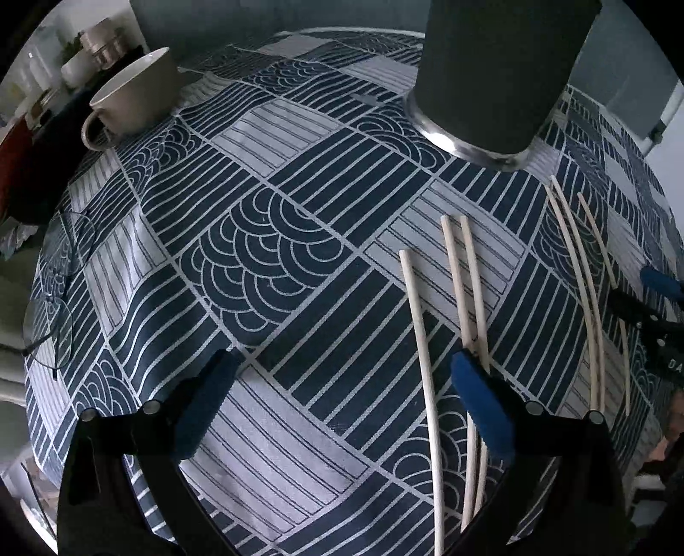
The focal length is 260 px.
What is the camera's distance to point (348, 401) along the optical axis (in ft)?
0.36

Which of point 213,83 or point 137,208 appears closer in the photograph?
point 137,208

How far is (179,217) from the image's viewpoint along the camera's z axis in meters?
0.14

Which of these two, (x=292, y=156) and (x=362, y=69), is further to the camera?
(x=362, y=69)

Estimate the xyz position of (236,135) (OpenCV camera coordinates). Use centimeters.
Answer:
(-8.1, -11.0, 16.9)

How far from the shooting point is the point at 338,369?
0.373 ft

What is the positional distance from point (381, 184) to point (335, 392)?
0.12 m

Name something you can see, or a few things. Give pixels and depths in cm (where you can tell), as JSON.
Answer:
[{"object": "patterned tablecloth", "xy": [274, 239], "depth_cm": 13.6}, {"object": "beige mug", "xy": [132, 94]}, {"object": "dark cylindrical holder", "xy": [499, 72]}, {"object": "patterned counter", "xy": [274, 265], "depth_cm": 13.1}]

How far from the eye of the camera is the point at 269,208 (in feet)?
0.47

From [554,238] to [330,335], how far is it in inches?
6.44

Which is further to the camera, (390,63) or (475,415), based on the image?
(390,63)

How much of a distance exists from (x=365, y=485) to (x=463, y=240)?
137mm

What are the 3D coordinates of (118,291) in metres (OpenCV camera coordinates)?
(-0.145, 0.008, 0.125)

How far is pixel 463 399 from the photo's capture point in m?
0.09

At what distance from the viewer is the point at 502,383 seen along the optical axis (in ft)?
0.26

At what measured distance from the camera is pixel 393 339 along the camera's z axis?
11.8 centimetres

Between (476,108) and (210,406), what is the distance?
21.0cm

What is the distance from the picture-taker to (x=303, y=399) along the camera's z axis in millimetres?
109
